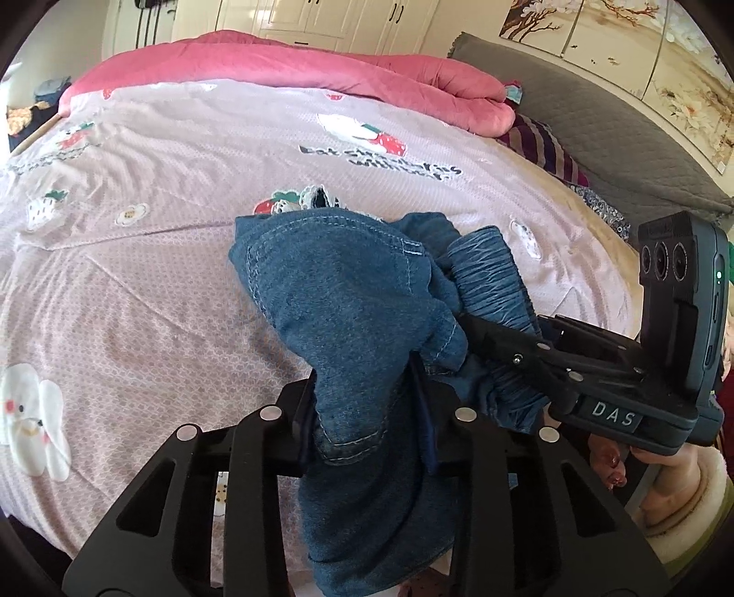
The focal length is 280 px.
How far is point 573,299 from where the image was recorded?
27.3cm

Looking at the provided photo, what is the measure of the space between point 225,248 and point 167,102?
1.521 feet

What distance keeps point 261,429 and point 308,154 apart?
0.33m

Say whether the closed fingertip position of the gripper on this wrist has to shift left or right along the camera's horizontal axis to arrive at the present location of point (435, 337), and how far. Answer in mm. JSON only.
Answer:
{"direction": "right", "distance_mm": 30}

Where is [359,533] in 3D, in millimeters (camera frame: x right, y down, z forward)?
(-2, 87, 74)

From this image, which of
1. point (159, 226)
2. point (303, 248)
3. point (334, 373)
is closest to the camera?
point (334, 373)

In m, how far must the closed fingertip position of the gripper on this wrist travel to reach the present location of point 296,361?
0.04

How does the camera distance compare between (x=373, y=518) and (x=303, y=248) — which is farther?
(x=303, y=248)

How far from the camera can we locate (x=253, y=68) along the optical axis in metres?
0.47

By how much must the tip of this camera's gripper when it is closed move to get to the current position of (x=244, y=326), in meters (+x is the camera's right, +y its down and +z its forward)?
(-0.072, -0.015, 0.024)

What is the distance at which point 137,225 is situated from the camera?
0.576ft

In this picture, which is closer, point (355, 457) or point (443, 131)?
point (355, 457)

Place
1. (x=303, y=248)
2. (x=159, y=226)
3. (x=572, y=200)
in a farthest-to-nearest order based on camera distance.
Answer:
(x=572, y=200) > (x=159, y=226) > (x=303, y=248)

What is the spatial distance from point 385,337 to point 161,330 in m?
0.13

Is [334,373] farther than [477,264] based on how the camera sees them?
No

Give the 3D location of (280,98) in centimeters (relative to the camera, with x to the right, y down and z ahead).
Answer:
(-17.0, -38.5, 44.2)

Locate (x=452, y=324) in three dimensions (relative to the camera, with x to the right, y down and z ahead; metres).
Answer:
(0.037, 0.014, 0.119)

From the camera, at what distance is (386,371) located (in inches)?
3.66

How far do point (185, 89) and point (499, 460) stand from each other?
719 millimetres

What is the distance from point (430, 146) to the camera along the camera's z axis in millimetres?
456

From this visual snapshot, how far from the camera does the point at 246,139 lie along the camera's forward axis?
30.9 centimetres

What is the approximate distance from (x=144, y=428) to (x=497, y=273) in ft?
0.67

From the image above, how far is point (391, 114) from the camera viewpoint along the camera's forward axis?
1.732 feet

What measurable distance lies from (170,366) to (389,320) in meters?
0.12

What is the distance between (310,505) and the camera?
7.7 cm

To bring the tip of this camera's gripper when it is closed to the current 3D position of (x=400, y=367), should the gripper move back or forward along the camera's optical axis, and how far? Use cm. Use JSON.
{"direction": "back", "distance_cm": 3.1}

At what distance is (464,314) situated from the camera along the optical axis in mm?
138
